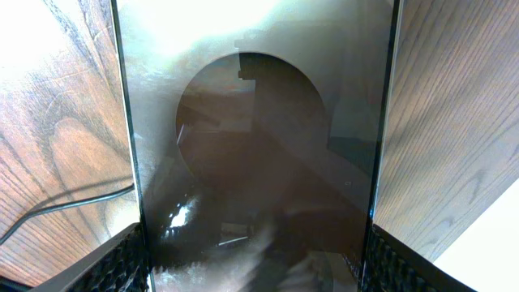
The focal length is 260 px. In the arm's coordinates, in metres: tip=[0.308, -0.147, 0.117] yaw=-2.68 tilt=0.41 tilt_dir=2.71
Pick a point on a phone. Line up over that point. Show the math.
Phone: pixel (259, 122)
Where the gripper would land: (258, 239)
Offset right in the picture ≈ 0.004 m
Offset up in the picture ≈ 0.040 m
Picture right, in the arm's axes = (cos(yaw), sin(yaw)) = (cos(-2.68), sin(-2.68)) = (-0.895, -0.445)
Picture up, in the arm's axes = (-sin(yaw), cos(yaw)) = (0.445, -0.895)
Move = offset right * picture right + offset up * picture up = 0.004 * (-0.895, -0.445) + 0.040 * (0.445, -0.895) = (0.014, -0.038) m
Goal = tip + move = (0.308, -0.147) + (0.014, -0.038) = (0.322, -0.185) m
Length of the move = sqrt(0.014^2 + (-0.038)^2) = 0.040 m
Lined up before moving (within 0.02 m)? 0.040 >= 0.02, so no
